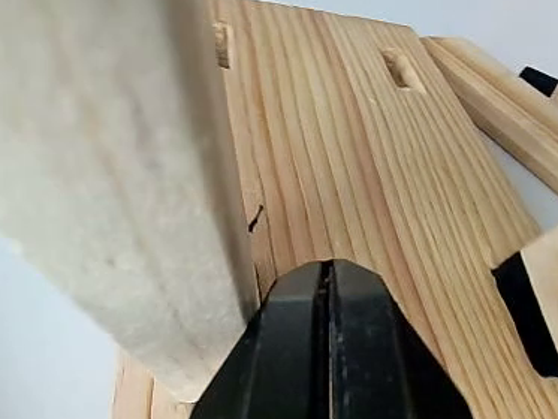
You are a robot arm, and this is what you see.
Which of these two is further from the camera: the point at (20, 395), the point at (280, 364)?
the point at (20, 395)
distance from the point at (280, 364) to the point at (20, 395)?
roughly 8.2 cm
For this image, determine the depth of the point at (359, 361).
roughly 6.1 cm
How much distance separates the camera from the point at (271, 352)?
roughly 6.5 cm
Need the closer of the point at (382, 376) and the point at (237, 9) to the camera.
the point at (382, 376)
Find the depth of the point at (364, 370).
roughly 5.9 cm
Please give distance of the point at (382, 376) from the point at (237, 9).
roughly 18.6 cm
